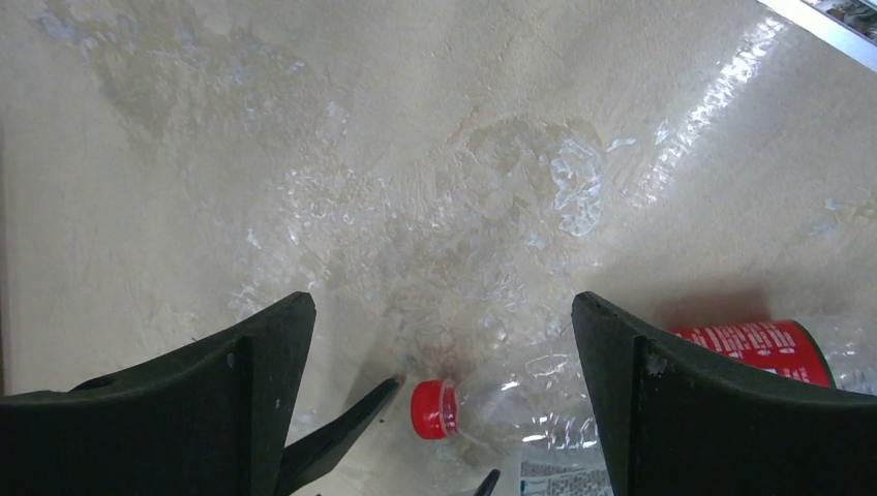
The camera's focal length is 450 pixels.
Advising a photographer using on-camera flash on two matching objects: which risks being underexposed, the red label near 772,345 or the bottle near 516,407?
the bottle
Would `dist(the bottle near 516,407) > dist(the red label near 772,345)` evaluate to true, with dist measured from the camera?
yes
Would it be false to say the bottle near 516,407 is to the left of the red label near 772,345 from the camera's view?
no
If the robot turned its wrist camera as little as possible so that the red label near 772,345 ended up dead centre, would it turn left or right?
right
